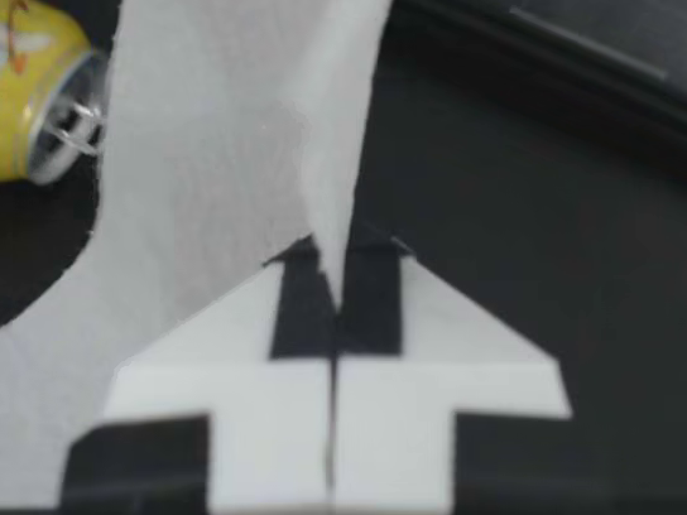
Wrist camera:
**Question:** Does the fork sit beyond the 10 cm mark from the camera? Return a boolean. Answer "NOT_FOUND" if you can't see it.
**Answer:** NOT_FOUND

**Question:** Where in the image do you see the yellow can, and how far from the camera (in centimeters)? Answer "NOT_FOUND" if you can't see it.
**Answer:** x=0, y=88, 27 cm

